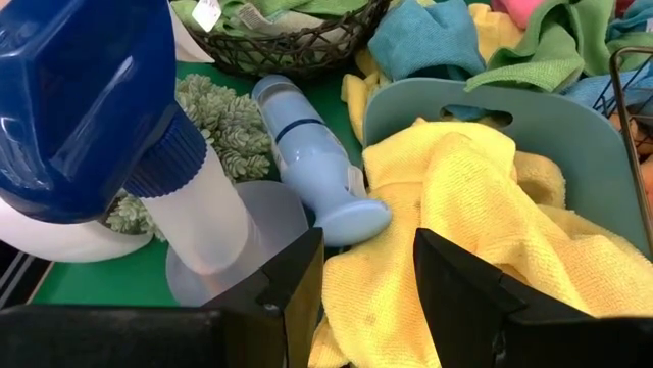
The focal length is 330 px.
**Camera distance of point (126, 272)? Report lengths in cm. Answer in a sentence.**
From where the picture was taken, point (126, 272) is about 33.2 centimetres away.

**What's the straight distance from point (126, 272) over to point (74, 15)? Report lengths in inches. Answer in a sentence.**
From point (126, 272) to point (74, 15) it is 12.6 inches.

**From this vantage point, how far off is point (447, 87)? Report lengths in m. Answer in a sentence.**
The distance from the camera to point (447, 87) is 0.266 metres.

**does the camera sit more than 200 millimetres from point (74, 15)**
no

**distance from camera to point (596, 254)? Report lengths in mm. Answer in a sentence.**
Point (596, 254) lies at roughly 177 millimetres from the camera.

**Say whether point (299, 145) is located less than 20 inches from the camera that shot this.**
yes

